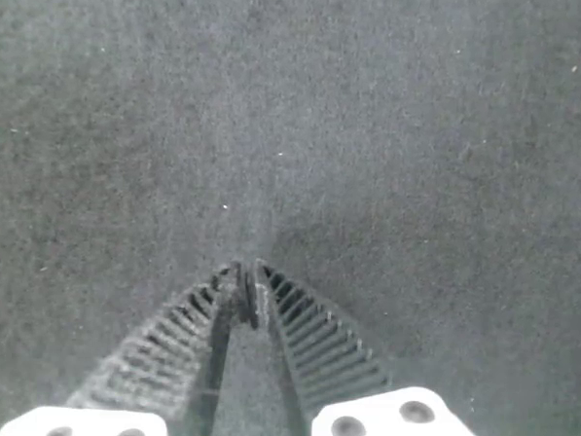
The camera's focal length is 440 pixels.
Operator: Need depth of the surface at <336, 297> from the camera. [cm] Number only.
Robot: 15
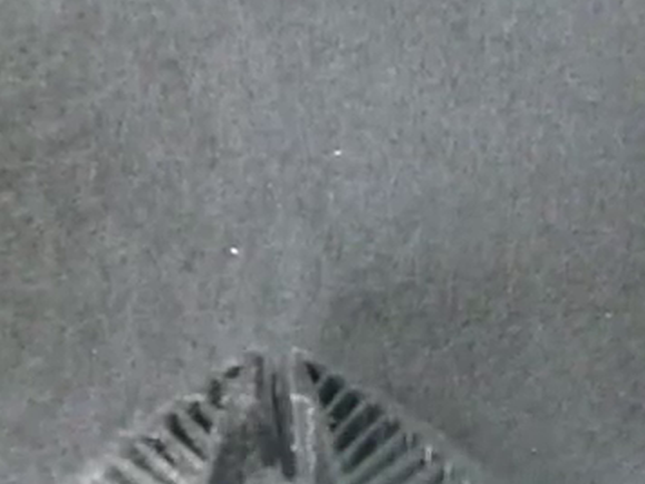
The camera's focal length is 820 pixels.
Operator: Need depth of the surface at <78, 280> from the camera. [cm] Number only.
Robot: 15
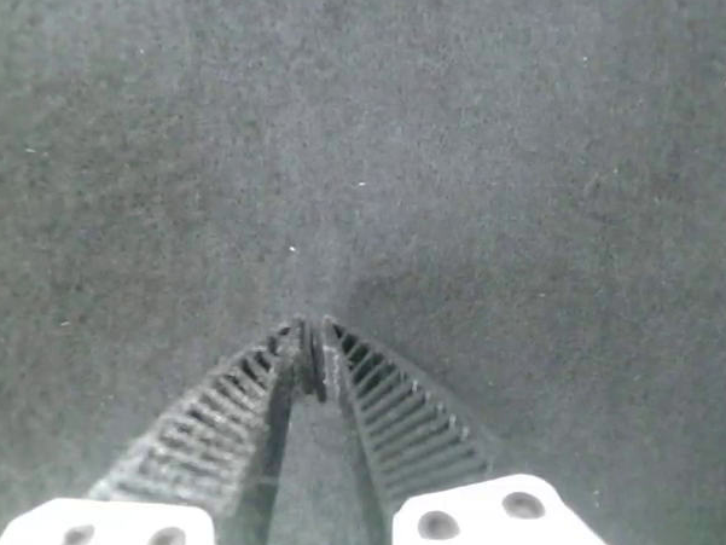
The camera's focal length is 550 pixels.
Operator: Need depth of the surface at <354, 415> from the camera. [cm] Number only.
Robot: 10
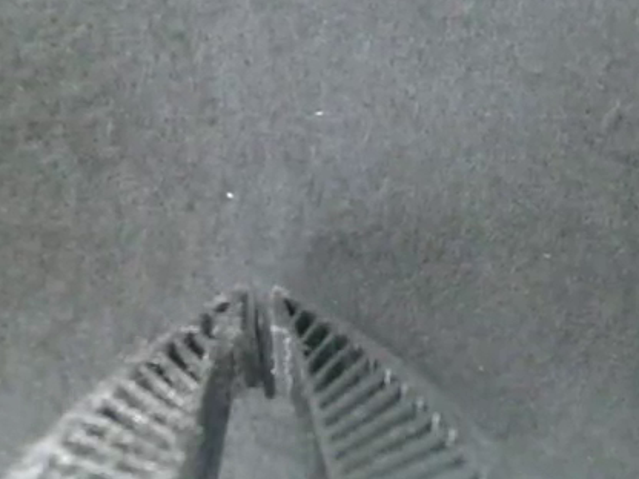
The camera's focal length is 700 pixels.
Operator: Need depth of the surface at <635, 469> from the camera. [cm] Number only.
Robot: 15
